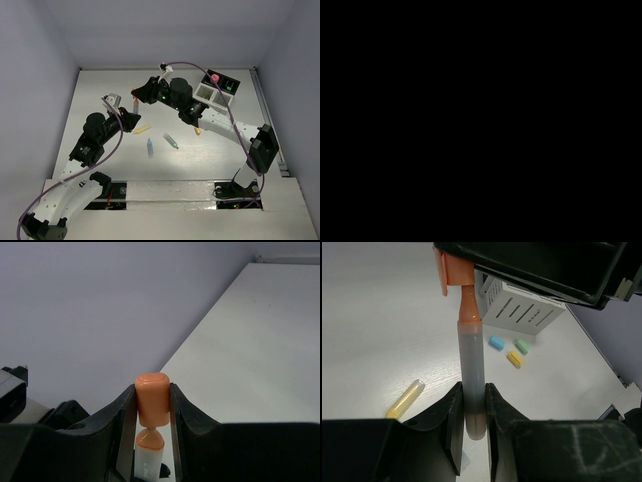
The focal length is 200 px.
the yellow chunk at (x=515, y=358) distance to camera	507 millimetres.
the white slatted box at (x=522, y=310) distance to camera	492 millimetres.
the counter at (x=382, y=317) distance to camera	417 millimetres.
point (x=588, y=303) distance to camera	90 millimetres.
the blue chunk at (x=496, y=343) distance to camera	505 millimetres.
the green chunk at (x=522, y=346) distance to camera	539 millimetres.
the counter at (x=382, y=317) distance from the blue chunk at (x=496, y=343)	270 millimetres.
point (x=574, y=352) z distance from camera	650 millimetres.
